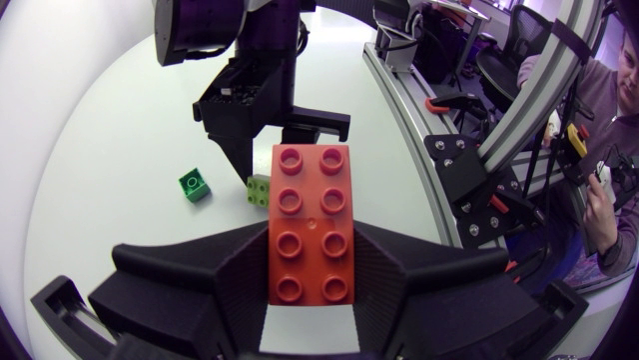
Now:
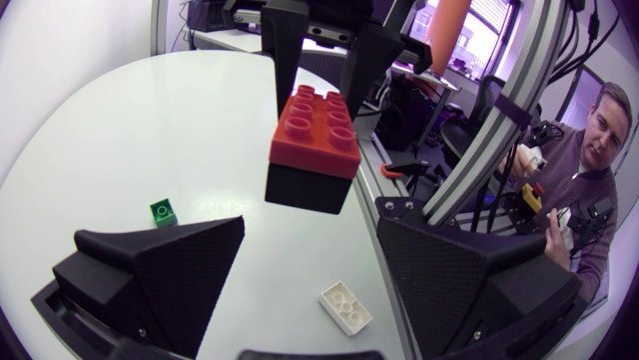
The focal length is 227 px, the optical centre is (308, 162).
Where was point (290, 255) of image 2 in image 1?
hidden
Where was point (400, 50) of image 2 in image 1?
out of view
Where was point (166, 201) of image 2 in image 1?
[195, 171]
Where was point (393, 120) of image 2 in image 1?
[426, 51]
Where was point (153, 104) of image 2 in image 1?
[169, 74]
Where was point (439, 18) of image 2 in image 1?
out of view
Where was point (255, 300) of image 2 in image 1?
hidden
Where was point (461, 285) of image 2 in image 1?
on the gripper
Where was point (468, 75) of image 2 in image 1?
[496, 4]
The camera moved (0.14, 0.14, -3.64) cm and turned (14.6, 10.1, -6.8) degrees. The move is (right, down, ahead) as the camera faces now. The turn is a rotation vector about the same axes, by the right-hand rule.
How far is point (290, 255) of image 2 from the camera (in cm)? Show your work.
Same point in image 1: hidden, so can't triangulate
Depth ≈ 27.8 cm
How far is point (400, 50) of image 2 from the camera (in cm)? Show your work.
Same point in image 1: out of view, so can't triangulate
Depth ≈ 12.7 cm
